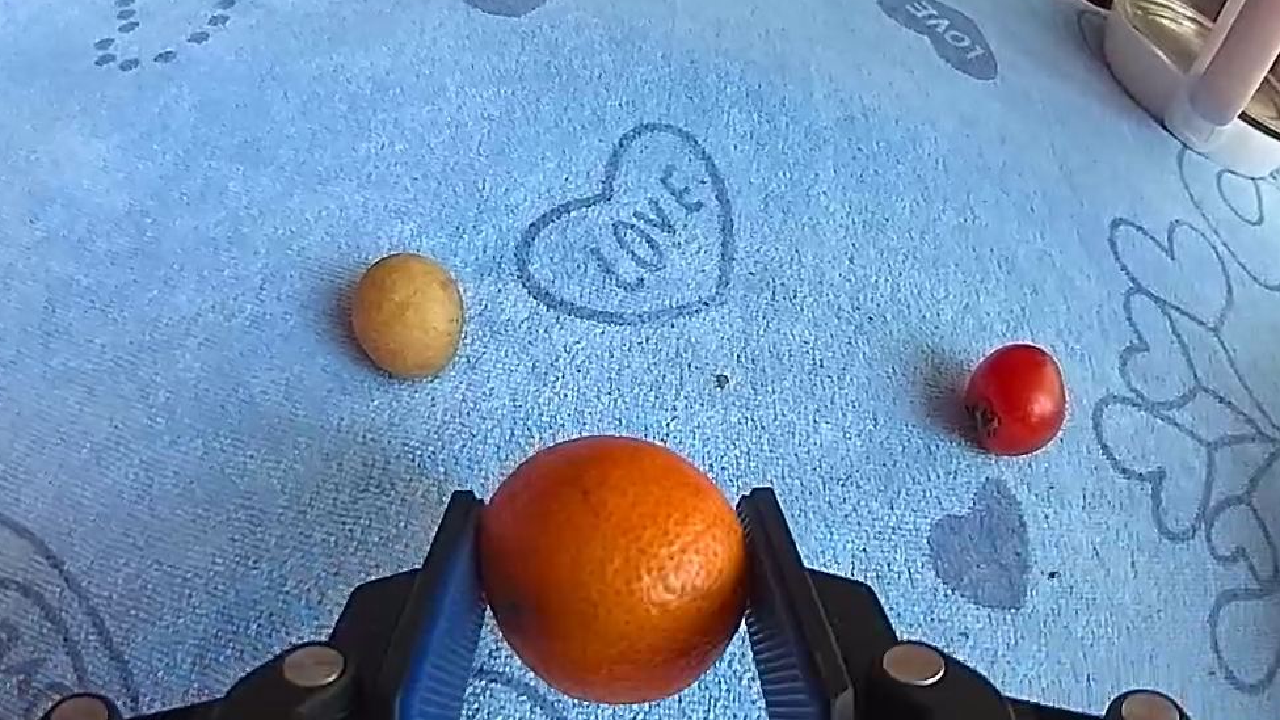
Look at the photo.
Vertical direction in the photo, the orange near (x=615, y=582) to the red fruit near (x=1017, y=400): up.
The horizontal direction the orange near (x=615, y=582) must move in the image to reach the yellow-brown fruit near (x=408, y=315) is left.
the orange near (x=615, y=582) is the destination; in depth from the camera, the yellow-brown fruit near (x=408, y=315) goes closer
